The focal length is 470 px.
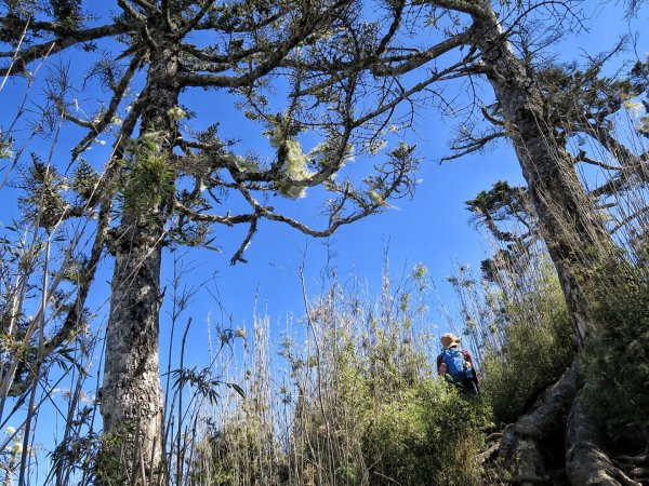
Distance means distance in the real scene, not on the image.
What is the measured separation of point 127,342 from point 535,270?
3982 mm

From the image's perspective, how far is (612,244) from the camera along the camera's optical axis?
107 inches

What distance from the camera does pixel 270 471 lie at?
248 centimetres

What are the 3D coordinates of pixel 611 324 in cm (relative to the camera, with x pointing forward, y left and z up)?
(258, -158, -45)

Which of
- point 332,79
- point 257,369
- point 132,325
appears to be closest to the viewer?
point 332,79

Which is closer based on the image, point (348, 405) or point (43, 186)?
point (43, 186)

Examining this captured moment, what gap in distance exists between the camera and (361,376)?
3.65 metres

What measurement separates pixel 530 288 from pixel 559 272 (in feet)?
4.60

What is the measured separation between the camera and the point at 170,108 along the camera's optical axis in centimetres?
366

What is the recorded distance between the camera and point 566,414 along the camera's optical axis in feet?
10.8

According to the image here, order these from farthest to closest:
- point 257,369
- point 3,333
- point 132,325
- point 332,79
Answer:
point 257,369
point 132,325
point 332,79
point 3,333

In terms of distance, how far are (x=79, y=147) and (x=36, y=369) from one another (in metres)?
3.29

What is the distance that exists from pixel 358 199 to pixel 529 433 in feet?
7.16

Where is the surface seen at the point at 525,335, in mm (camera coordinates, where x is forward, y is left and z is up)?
(4336, -1861, -858)

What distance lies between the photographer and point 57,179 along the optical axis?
7.89ft

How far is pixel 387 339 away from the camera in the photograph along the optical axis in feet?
13.5

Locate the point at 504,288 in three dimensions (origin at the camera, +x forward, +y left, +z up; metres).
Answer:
(5.05, -1.95, -0.50)

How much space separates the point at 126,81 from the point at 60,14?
0.77m

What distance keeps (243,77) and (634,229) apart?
2684 millimetres

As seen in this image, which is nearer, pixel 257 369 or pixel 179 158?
pixel 179 158

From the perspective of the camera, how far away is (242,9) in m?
3.49

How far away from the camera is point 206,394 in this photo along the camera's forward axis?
1593 mm

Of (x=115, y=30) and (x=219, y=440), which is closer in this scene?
(x=219, y=440)
